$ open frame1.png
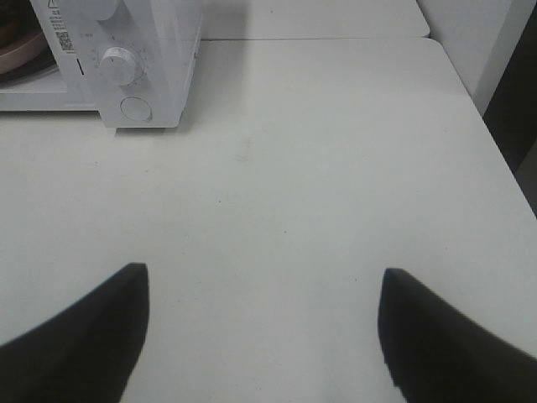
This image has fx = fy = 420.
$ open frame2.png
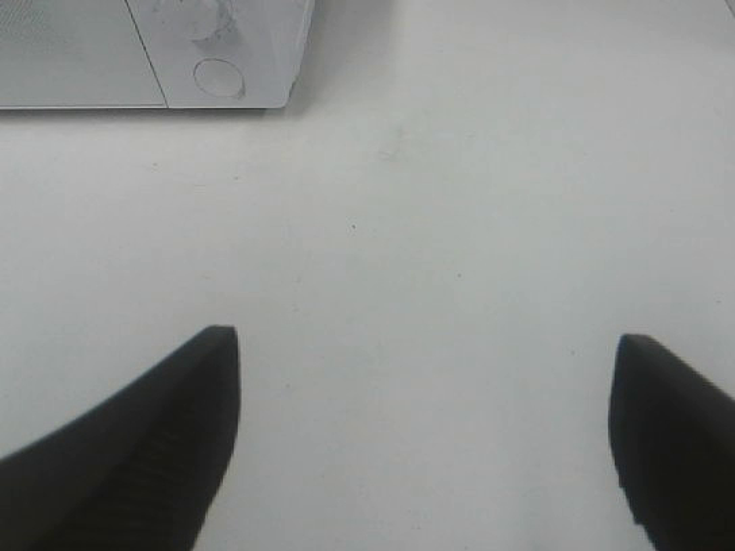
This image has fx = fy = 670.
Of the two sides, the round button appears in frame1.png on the left.
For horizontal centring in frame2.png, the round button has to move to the right.
